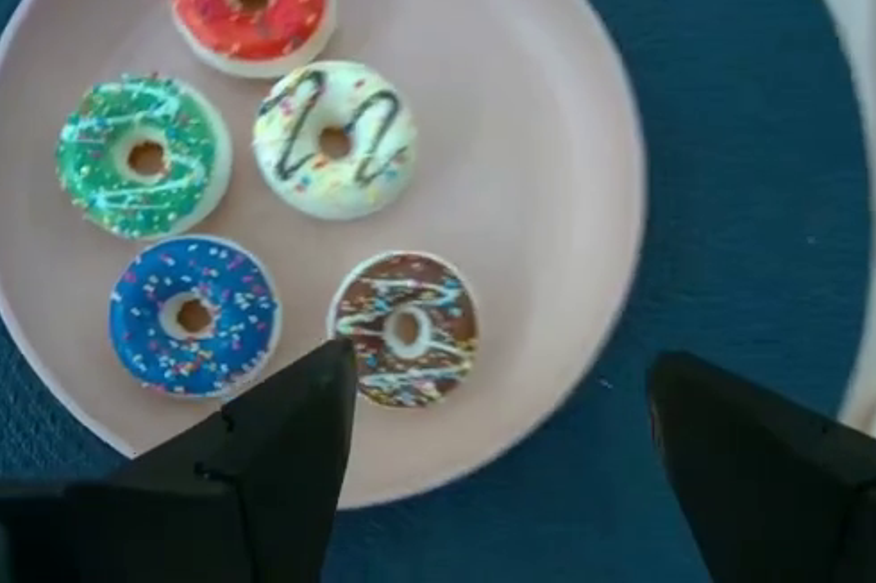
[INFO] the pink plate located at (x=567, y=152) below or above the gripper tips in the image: Above.
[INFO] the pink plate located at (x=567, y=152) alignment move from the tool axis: Right 2.7 centimetres / up 2.6 centimetres.
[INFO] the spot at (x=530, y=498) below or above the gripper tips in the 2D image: Below.
